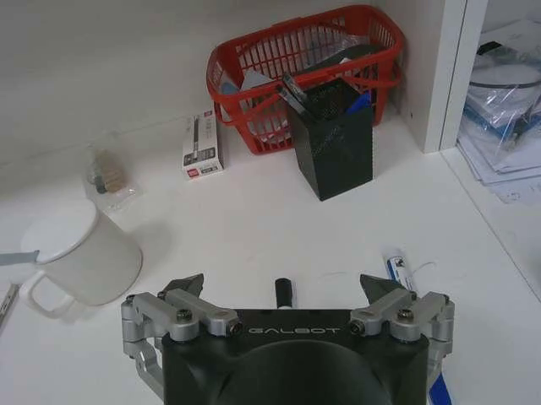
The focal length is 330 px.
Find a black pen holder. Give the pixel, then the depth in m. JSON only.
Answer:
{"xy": [332, 143], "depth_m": 0.350}

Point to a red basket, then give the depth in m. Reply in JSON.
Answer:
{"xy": [296, 60], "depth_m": 0.537}

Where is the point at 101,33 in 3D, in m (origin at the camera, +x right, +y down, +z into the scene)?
(-0.257, -0.266, 0.505)

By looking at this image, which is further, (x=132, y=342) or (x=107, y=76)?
(x=107, y=76)

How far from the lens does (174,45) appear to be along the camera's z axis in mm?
525

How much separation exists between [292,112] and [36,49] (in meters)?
0.45

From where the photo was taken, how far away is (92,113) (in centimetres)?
60.4

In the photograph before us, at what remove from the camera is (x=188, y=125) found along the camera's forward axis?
556 mm

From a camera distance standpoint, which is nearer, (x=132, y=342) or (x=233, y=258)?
(x=132, y=342)

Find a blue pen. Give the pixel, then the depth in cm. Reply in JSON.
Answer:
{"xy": [397, 268], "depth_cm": 30.8}

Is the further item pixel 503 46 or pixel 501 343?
pixel 503 46

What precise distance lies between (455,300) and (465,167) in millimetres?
175

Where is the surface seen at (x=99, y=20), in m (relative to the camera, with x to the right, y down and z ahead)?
(-0.253, -0.278, 0.492)

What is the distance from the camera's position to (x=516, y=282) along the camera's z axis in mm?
291

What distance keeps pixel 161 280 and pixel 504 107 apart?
44.4 cm

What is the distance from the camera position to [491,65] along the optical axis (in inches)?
16.80

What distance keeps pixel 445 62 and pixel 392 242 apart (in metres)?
0.19

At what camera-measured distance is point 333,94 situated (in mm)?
382

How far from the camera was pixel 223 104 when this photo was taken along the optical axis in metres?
0.41

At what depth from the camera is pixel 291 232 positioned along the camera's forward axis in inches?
15.20
